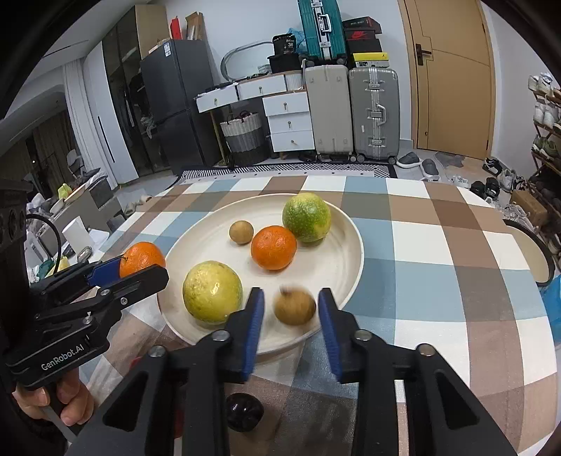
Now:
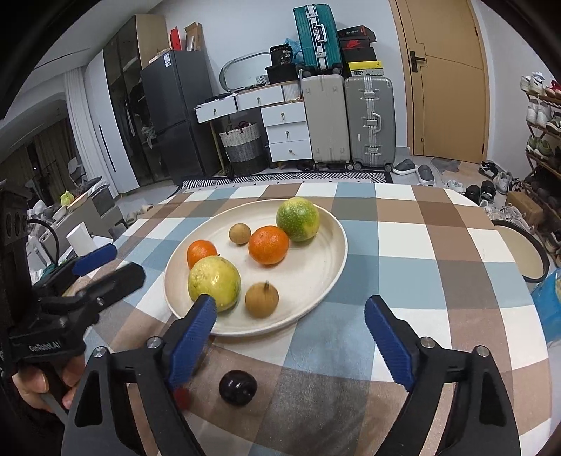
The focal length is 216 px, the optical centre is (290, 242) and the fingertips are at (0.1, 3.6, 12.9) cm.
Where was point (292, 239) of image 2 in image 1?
[300, 240]
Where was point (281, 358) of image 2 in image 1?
[290, 377]
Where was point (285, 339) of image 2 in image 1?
[294, 356]
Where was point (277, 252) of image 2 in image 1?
[284, 256]
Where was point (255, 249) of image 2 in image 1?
[259, 254]
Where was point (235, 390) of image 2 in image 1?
[240, 415]
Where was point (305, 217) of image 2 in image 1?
[316, 216]
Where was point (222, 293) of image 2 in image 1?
[225, 303]
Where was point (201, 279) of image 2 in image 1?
[199, 289]
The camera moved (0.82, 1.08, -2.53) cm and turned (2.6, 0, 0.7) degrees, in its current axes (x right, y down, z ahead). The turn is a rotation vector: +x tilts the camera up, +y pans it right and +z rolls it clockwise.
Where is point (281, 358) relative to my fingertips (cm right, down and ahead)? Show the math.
Same point in image 1: (290, 377)
Lens distortion: too large to triangulate
Estimated depth ~ 15.5 cm
Right of the camera ~ -0.7 cm
Down from the camera ~ 9.3 cm
Offset = (right, down, depth) - fingertips = (-0.7, 9.3, 15.5) - (0.1, 3.6, 12.9) = (-0.8, 5.7, 2.6) cm
Would closing now pinch that exact spot? no
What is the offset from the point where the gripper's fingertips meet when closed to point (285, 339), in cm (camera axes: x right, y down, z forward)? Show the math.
Same point in image 1: (294, 356)
Lens distortion: too large to triangulate
Estimated depth ~ 16.8 cm
Right of the camera ~ -0.5 cm
Down from the camera ~ 8.1 cm
Offset = (right, down, depth) - fingertips = (-0.5, 8.1, 16.8) - (0.1, 3.6, 12.9) = (-0.6, 4.5, 3.9) cm
Would closing now pinch that exact spot? no
